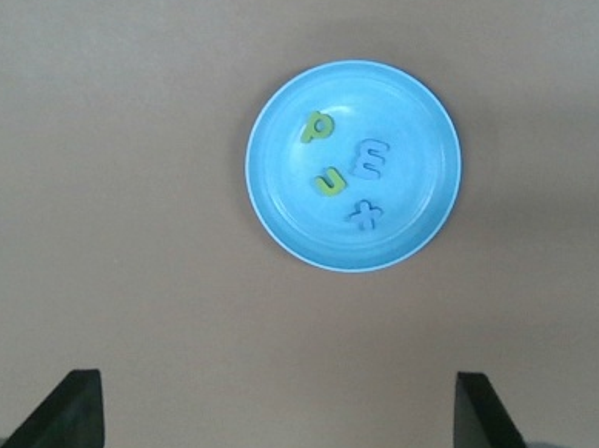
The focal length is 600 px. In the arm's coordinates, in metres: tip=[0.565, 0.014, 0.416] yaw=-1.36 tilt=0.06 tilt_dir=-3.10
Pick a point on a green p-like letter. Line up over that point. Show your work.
Green p-like letter: at (319, 127)
Where the gripper would land: (310, 182)
Offset right in the image ≈ 0.009 m
Offset up in the image ≈ 0.053 m
Image right, in the arm's axes = (cos(yaw), sin(yaw)) = (cos(-1.36), sin(-1.36)) = (0.209, -0.978)
Image up, in the arm's axes = (-sin(yaw), cos(yaw)) = (0.978, 0.209)
Move = offset right × image right + offset up × image up = 0.009 × (0.209, -0.978) + 0.053 × (0.978, 0.209) = (0.054, 0.002) m
New position = tip + move = (0.565, 0.014) + (0.054, 0.002) = (0.619, 0.016) m
Distance to move = √(0.054² + 0.002²) = 0.054 m
Lined up before the move (within 0.02 m)? 0.054 ≥ 0.02, so no
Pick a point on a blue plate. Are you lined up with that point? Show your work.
Blue plate: at (353, 154)
Where the gripper would land: (310, 182)
Offset right in the image ≈ 0.041 m
Offset up in the image ≈ 0.026 m
Image right, in the arm's axes = (cos(yaw), sin(yaw)) = (cos(-1.36), sin(-1.36)) = (0.209, -0.978)
Image up, in the arm's axes = (-sin(yaw), cos(yaw)) = (0.978, 0.209)
Move = offset right × image right + offset up × image up = 0.041 × (0.209, -0.978) + 0.026 × (0.978, 0.209) = (0.034, -0.035) m
New position = tip + move = (0.565, 0.014) + (0.034, -0.035) = (0.599, -0.021) m
Distance to move = √(0.034² + (-0.035)²) = 0.049 m
Lined up (within 0.02 m)? 0.049 ≥ 0.02, so no
